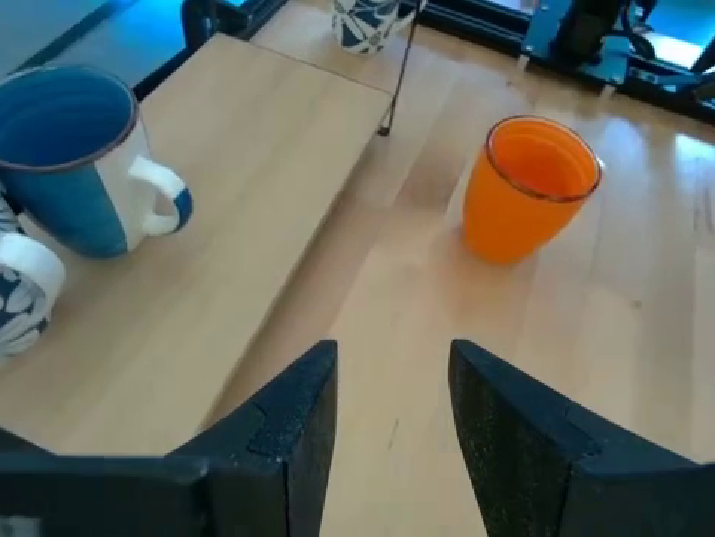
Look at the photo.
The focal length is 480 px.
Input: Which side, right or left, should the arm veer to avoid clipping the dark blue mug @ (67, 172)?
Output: Right
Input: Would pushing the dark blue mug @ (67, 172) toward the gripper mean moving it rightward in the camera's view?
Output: Yes
